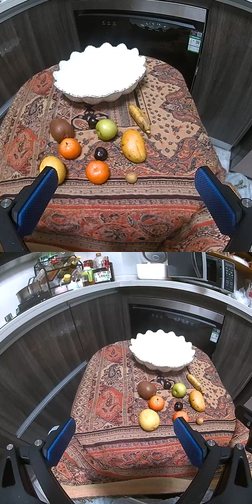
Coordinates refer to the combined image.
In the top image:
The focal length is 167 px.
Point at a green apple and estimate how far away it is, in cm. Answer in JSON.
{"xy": [106, 129], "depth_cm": 36.2}
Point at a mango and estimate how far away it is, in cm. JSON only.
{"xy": [133, 145], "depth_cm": 33.6}
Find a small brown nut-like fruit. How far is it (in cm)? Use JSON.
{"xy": [131, 178], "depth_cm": 30.2}
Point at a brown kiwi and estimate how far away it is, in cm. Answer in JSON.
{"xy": [61, 129], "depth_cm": 35.8}
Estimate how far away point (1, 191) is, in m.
0.29
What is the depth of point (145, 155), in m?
0.34
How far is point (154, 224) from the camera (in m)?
0.25
